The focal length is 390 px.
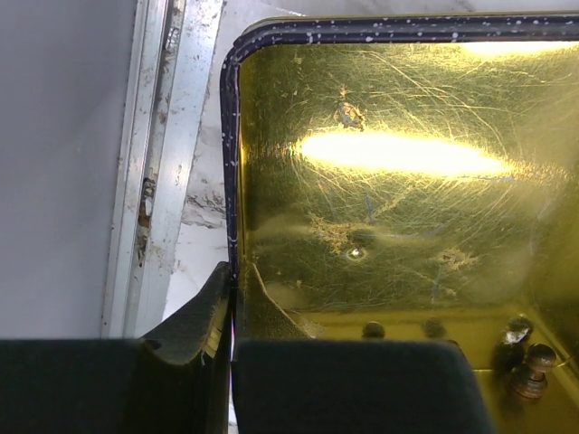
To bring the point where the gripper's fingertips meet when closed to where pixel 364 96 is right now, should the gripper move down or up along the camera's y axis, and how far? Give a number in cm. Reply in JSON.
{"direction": "up", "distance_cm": 6.8}

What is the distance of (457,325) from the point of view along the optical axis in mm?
206

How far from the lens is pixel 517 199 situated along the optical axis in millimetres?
183

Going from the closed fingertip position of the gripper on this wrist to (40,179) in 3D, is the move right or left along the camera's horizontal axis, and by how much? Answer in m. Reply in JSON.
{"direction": "left", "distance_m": 0.098}

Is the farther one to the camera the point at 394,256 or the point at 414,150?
the point at 394,256

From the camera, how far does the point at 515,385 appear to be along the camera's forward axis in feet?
0.642

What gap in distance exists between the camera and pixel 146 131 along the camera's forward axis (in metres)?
0.223

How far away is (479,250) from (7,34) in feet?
0.714

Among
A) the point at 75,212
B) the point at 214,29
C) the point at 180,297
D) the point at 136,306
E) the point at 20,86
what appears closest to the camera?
the point at 20,86

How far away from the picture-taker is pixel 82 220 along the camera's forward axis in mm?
223

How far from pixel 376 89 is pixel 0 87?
14.3cm

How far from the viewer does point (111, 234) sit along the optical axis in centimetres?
25.4

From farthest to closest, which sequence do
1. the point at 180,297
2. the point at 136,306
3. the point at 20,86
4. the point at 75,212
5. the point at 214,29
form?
1. the point at 136,306
2. the point at 180,297
3. the point at 75,212
4. the point at 214,29
5. the point at 20,86

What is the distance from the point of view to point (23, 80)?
148 mm

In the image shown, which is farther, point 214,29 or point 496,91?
point 214,29

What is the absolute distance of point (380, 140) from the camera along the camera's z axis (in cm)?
16.7

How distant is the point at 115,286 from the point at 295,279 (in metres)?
0.146

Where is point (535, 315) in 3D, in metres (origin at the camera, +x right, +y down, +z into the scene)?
(0.123, 0.049, 0.205)

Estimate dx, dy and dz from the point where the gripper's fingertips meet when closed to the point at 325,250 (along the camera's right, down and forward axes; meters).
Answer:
(0.036, -0.004, 0.039)

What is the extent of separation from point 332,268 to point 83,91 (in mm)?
151

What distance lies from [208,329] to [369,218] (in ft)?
0.379

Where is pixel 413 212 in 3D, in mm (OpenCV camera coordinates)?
(56, -2, 182)

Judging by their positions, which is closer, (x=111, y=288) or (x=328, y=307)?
(x=328, y=307)

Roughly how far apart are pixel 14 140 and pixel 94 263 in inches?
4.61

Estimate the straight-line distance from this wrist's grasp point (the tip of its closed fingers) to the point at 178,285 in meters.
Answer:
0.102

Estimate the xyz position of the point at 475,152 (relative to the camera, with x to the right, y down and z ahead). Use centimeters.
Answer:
(7.8, -2.7, 17.2)

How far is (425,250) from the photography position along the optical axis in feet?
0.630
